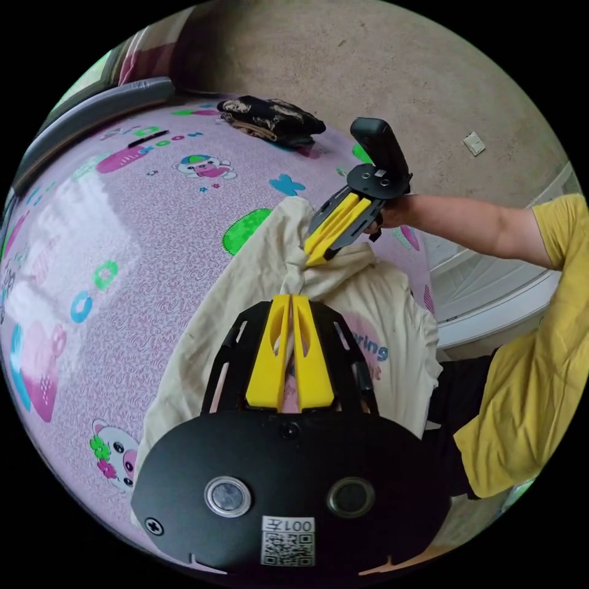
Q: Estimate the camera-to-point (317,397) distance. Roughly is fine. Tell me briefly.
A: Depth: 63 mm.
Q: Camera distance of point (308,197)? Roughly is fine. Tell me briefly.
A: It's roughly 319 mm from the lens.
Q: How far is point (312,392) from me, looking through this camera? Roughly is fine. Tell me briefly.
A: I'd estimate 65 mm.
